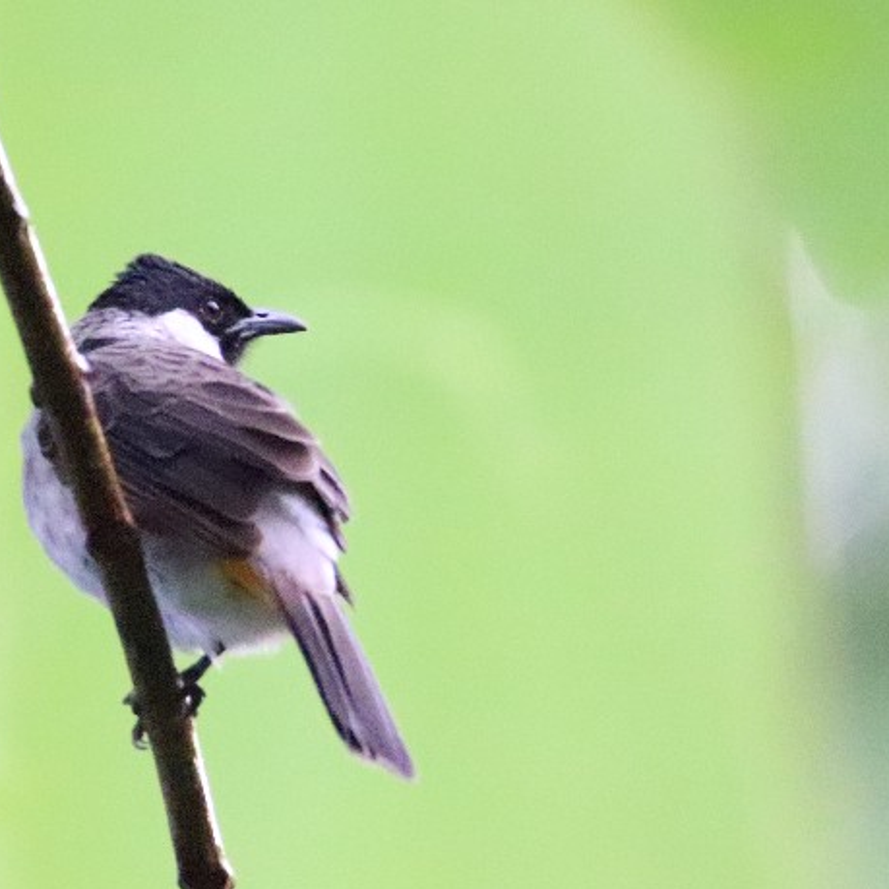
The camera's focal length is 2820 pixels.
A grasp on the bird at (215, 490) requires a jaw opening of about 6.7 cm.
